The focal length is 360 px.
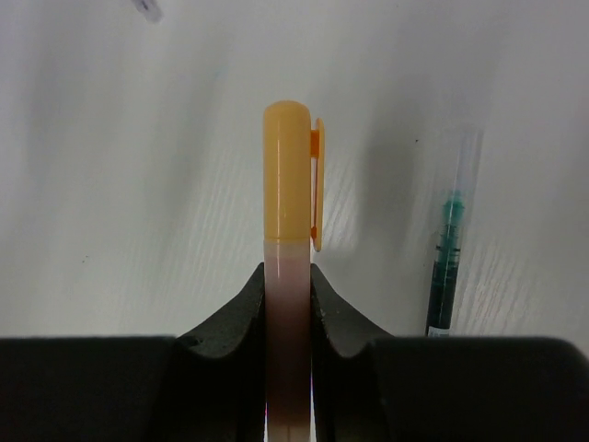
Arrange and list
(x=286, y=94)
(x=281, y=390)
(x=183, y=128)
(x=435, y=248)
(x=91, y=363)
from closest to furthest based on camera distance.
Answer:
(x=91, y=363) < (x=281, y=390) < (x=435, y=248) < (x=286, y=94) < (x=183, y=128)

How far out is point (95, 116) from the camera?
225mm

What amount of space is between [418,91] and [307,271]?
0.10 meters

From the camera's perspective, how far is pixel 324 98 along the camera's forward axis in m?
0.17

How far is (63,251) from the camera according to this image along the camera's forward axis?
0.786ft

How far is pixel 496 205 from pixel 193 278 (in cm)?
15.5

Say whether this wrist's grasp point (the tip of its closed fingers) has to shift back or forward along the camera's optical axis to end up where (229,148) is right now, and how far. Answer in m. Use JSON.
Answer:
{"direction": "forward", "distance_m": 0.043}

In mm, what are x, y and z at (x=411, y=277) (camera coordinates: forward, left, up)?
(160, -53, -25)

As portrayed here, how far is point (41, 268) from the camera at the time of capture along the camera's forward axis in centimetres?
24.8

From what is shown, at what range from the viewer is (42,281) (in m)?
0.25

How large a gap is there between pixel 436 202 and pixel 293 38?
4.15 inches

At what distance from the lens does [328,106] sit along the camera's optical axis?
0.17m

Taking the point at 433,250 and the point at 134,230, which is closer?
the point at 433,250

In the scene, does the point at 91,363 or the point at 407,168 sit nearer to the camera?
the point at 91,363

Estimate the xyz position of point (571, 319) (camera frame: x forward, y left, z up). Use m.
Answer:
(0.140, -0.109, -0.038)

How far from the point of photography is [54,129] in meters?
0.24

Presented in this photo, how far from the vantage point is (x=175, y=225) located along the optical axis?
20.6 centimetres

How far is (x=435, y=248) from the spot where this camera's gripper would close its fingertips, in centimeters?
6.5

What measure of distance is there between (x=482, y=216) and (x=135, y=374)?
0.494 feet

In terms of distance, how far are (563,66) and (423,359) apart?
6.22 inches

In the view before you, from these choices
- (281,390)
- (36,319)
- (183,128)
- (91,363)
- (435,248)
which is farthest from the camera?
(36,319)

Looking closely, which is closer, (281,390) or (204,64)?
(281,390)

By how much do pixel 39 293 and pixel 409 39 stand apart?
11.01 inches

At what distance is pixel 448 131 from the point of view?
15.4cm

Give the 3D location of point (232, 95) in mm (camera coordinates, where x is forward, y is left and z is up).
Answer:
(190, 32, 67)

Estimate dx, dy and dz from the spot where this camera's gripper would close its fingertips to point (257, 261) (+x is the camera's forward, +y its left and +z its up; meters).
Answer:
(0.039, 0.017, 0.000)

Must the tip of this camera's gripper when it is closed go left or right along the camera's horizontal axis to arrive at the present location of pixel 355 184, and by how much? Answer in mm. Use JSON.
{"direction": "right", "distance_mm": 31}
